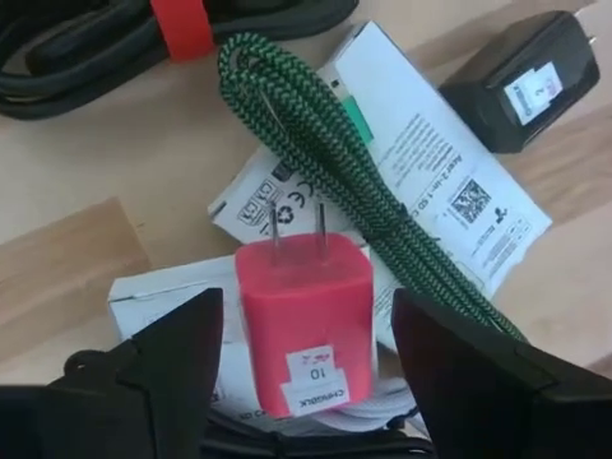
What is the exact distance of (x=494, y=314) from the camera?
16.3 centimetres

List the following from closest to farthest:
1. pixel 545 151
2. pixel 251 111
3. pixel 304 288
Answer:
pixel 304 288 < pixel 251 111 < pixel 545 151

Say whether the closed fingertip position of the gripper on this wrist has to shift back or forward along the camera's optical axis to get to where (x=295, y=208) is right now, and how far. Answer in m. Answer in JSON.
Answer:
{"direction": "forward", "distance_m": 0.034}

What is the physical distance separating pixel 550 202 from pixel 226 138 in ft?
0.497

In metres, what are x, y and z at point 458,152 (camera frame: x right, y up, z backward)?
(0.056, 0.028, -0.157)

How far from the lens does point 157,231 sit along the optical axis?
145 mm

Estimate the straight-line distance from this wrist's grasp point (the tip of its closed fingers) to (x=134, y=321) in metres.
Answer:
0.057

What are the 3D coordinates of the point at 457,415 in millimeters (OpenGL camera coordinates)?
(28, -35, -80)

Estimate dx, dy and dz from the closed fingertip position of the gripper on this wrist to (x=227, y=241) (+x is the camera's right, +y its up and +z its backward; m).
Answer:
(-0.031, 0.015, -0.044)

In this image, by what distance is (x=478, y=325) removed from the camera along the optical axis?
0.085 meters

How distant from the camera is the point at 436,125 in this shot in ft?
0.500

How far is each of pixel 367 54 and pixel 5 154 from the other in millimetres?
122

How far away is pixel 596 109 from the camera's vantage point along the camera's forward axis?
19.5 cm

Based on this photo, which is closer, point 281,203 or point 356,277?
point 356,277

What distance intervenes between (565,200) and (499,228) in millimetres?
55

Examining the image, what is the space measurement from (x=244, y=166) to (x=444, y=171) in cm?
7.4

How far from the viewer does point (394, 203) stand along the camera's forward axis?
136 millimetres

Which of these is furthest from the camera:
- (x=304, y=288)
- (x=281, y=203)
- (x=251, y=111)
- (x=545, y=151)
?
(x=545, y=151)

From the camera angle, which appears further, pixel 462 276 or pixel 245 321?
pixel 462 276

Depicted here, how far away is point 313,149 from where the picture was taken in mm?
126

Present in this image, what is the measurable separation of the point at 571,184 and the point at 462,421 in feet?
0.539

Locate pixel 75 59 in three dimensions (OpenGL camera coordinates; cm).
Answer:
(-6.2, 4.6, -10.7)

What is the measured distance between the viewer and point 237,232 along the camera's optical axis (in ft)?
0.457

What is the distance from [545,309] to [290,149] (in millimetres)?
164

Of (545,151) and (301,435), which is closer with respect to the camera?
(301,435)

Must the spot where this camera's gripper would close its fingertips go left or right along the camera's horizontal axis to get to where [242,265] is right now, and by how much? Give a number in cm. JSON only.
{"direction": "left", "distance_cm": 1.8}

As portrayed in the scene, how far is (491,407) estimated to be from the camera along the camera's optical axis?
0.070 meters
